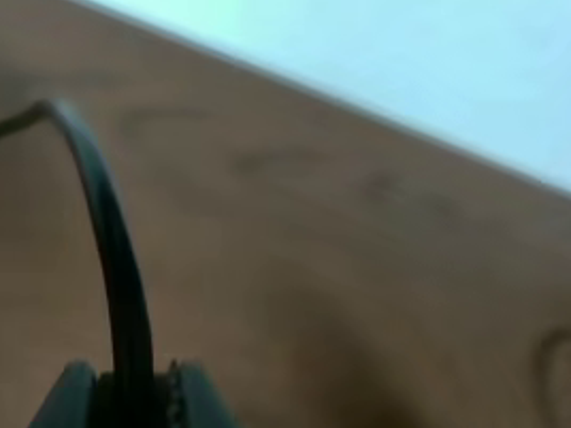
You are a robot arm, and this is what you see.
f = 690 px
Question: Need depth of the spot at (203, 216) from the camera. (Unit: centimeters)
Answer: About 52.8 centimeters.

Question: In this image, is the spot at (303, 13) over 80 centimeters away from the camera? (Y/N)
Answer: N.

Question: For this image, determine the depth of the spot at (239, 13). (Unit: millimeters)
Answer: About 571 millimeters.

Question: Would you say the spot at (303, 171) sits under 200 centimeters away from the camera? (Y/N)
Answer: Y.

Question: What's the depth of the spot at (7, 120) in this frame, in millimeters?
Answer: About 446 millimeters.

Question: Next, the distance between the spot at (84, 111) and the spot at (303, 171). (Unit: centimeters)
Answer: About 20.9 centimeters.

